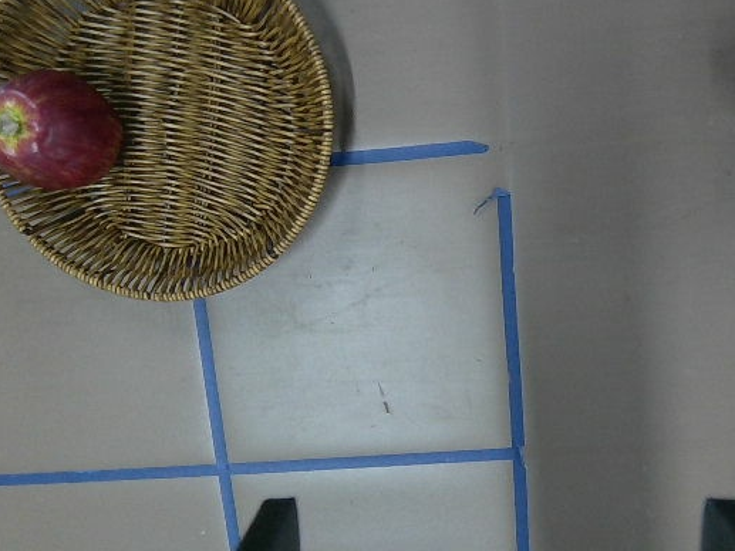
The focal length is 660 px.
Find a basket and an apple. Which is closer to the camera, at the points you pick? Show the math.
Basket: at (198, 48), depth ≈ 45.3 cm
Apple: at (47, 127), depth ≈ 40.0 cm
Comparison: 40.0 < 45.3
Answer: apple
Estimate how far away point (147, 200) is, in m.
0.48
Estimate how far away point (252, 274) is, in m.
0.45
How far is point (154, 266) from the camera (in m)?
0.48
